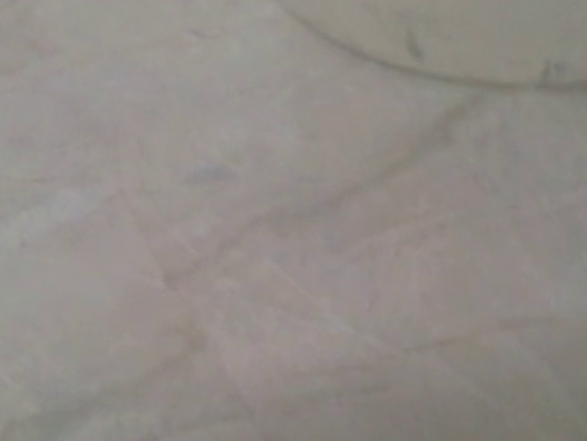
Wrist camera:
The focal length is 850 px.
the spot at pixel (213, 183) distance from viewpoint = 0.230 m
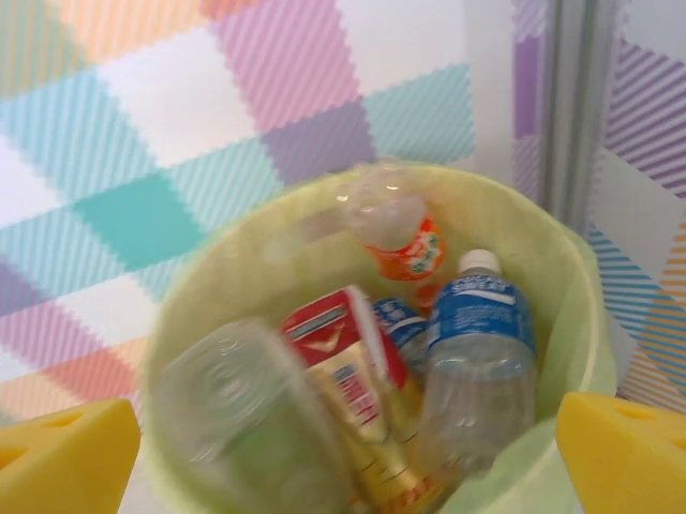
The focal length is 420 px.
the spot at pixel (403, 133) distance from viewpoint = 0.366 m
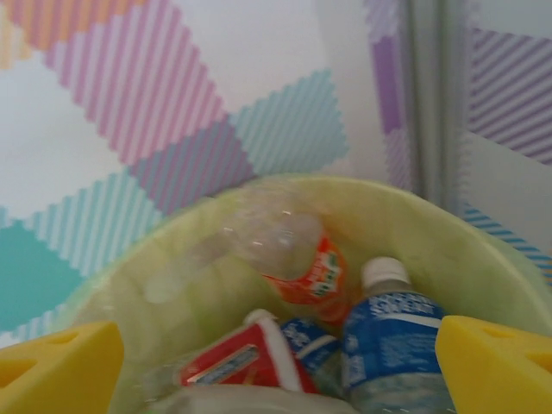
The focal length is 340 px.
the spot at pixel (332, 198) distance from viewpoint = 0.234 m
